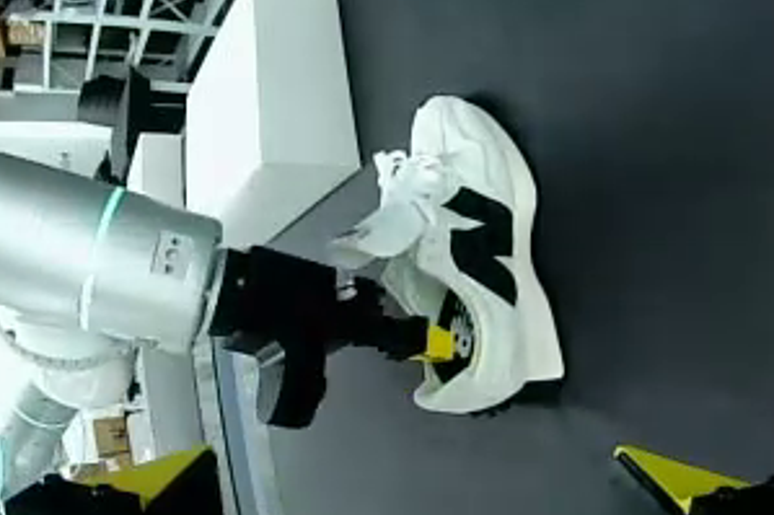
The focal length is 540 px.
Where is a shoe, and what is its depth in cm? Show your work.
Pixel: (449, 229)
Endpoints: (398, 153), (527, 381)
Size in the image = sqrt((527 - 398)^2 + (381 - 153)^2) = 262 px
Physical size ≈ 22.8 cm
Depth = focal length * physical size / size in the image = 540 * 22.8 / 262 = 47.0 cm
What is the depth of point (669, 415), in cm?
35.9
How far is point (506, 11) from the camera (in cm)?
48.6
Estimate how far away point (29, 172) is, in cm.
28.0
